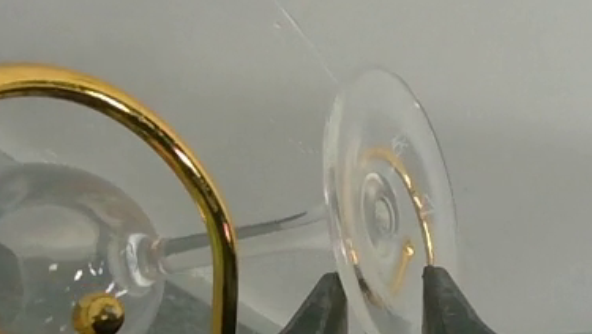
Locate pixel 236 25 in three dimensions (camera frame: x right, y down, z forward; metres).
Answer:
(-0.029, -0.073, 0.367)

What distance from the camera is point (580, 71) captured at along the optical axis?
357 mm

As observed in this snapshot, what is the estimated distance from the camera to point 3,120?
0.460m

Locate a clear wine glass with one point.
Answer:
(21,278)

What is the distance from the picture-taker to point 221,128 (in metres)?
0.445

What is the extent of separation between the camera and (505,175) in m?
0.448

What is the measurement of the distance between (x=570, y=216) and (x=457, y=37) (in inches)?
8.14

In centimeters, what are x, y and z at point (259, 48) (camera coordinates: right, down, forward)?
(-1.8, -6.4, 37.8)

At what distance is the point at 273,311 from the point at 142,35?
38.6 cm

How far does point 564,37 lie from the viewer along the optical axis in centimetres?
33.7

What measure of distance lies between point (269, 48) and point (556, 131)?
0.588 ft

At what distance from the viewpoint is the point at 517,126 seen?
403 millimetres

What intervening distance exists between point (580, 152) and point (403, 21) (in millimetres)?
158

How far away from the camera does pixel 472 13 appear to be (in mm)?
335

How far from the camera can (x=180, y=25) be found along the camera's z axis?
37.3 cm
